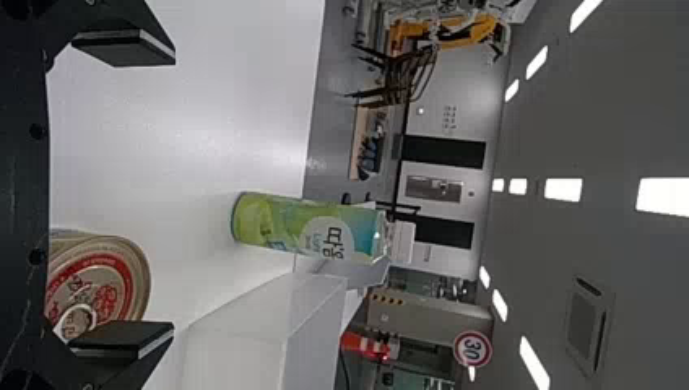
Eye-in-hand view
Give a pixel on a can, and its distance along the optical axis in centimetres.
(96,280), 17.6 cm
